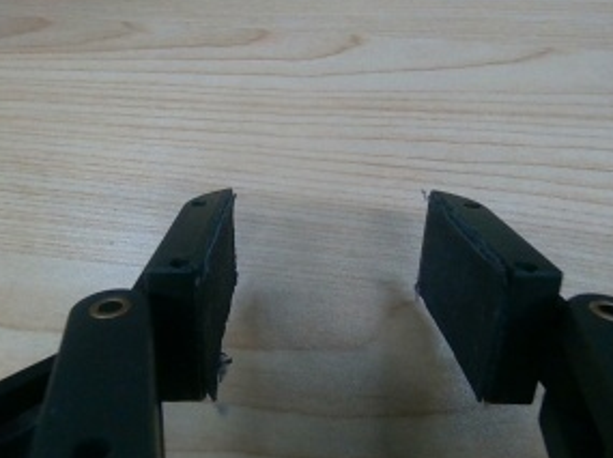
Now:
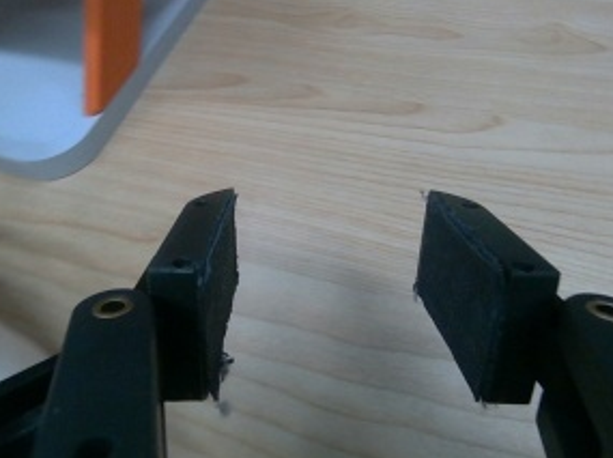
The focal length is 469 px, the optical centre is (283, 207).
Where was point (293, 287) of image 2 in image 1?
[90, 279]
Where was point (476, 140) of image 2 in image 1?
[330, 66]
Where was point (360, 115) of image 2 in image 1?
[189, 50]
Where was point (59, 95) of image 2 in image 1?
out of view
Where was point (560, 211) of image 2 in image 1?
[428, 140]
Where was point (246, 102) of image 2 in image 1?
[46, 49]
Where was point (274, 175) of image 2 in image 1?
[75, 136]
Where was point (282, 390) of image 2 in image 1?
hidden
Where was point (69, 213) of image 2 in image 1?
out of view
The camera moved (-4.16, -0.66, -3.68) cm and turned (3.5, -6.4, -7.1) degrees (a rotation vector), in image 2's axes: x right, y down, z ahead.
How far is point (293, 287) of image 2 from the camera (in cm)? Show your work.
Match in image 1: (90, 279)
Lens distortion: small
Corrected for the turn = (90, 279) rotated by (-3.5, 6.4, 7.1) degrees = (138, 285)
Parallax in x = 138 - 293 = -155 px
Pixels from centre = 138 - 283 = -145 px
Depth = (focal length · move right - pixels from centre · move ahead) / parallax = (469 · (-4.16) - (-145) · (-3.68)) / (-155) = (-1951.04 - 533.6) / (-155) = -2484.64 / (-155) = 16.0 cm
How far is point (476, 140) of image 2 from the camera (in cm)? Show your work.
Match in image 1: (330, 66)
Lens distortion: small
Corrected for the turn = (330, 66) rotated by (-3.5, 6.4, 7.1) degrees = (398, 104)
Parallax in x = 398 - 476 = -78 px
Pixels from centre = 398 - 283 = 115 px
Depth = (focal length · move right - pixels from centre · move ahead) / parallax = (469 · (-4.16) - 115 · (-3.68)) / (-78) = (-1951.04 - (-423.2)) / (-78) = -1527.84 / (-78) = 19.6 cm
